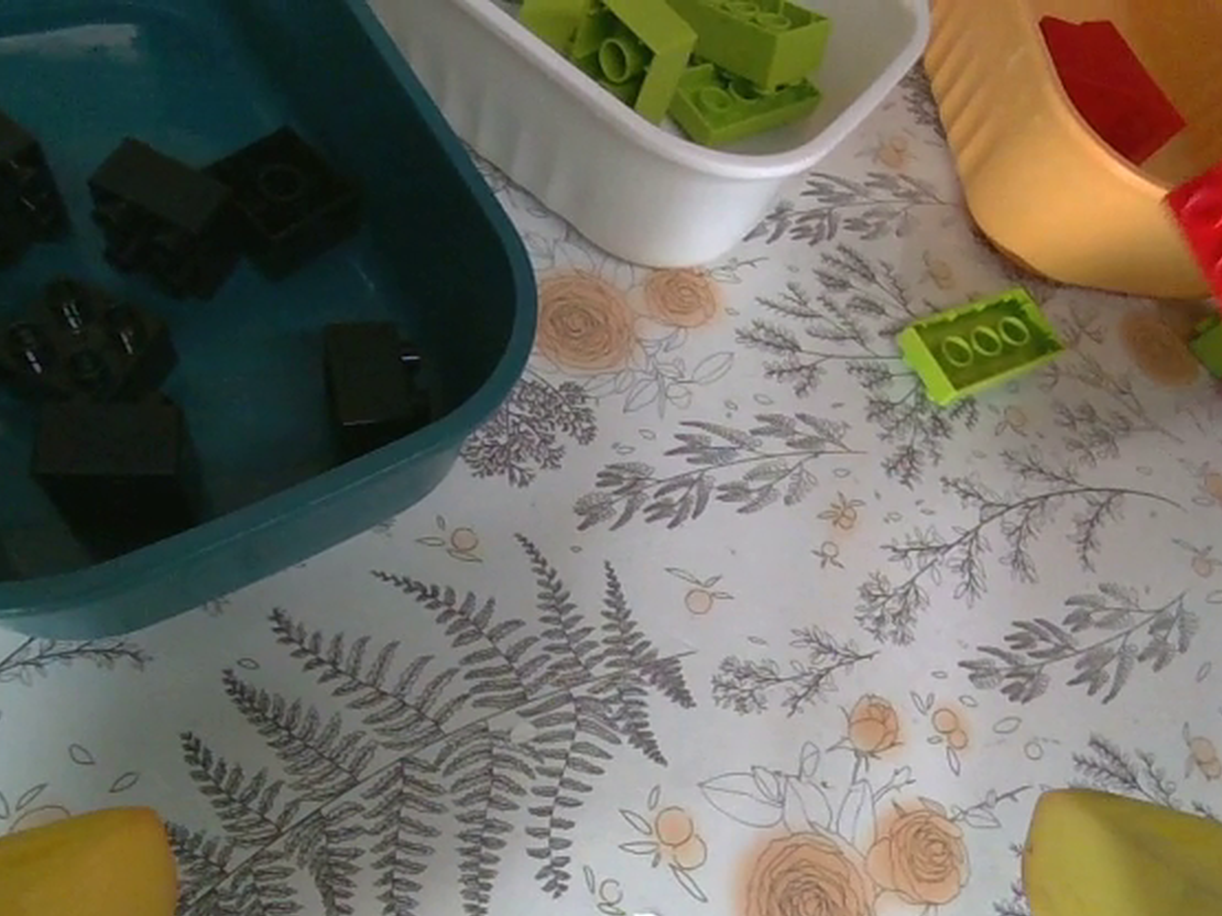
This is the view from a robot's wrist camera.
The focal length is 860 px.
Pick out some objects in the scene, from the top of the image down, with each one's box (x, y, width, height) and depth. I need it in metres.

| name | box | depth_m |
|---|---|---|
| white plastic bin | [370, 0, 559, 266] | 0.267 |
| green toy brick | [570, 0, 126, 123] | 0.273 |
| red toy brick | [1039, 18, 146, 147] | 0.383 |
| green toy brick | [669, 64, 152, 84] | 0.327 |
| black toy brick | [207, 128, 154, 152] | 0.251 |
| black toy brick | [90, 139, 150, 160] | 0.229 |
| green toy brick | [898, 288, 165, 117] | 0.320 |
| black toy brick | [324, 321, 105, 141] | 0.223 |
| black toy brick | [31, 399, 169, 160] | 0.200 |

